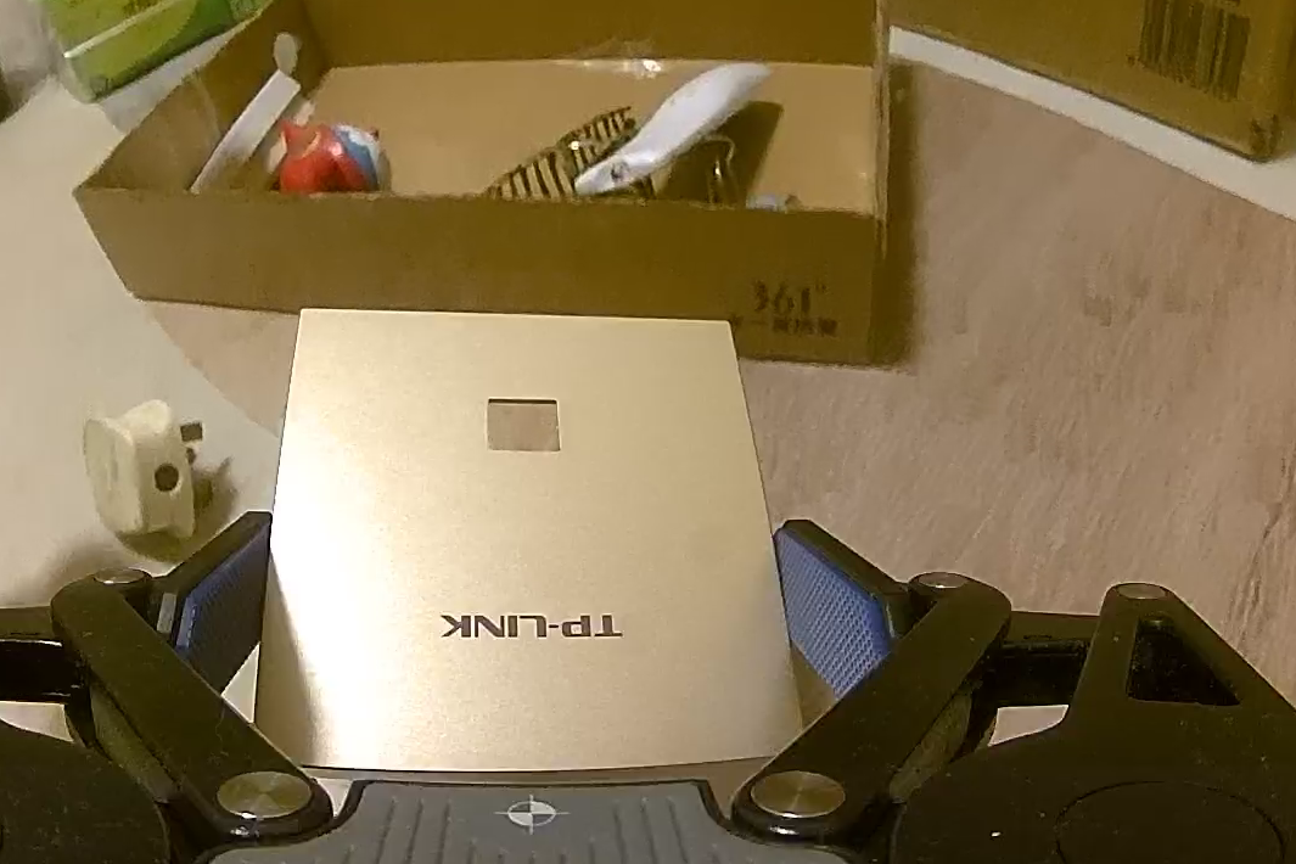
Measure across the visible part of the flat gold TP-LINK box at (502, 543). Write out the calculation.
Physical size ≈ 7.1 cm
Edges: (271, 539), (774, 549)
Size in pixels = sqrt((774 - 271)^2 + (549 - 539)^2) = 503 px
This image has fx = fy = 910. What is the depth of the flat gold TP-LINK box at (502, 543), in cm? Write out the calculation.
Distance from the camera = focal length * physical size / size in pixels = 910 * 7.1 / 503 = 12.8 cm
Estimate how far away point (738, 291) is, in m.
0.29
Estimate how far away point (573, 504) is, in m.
0.13
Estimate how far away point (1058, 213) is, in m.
0.33
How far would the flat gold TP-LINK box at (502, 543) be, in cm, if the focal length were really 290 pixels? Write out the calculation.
Distance from the camera = focal length * physical size / size in pixels = 290 * 7.1 / 503 = 4.1 cm
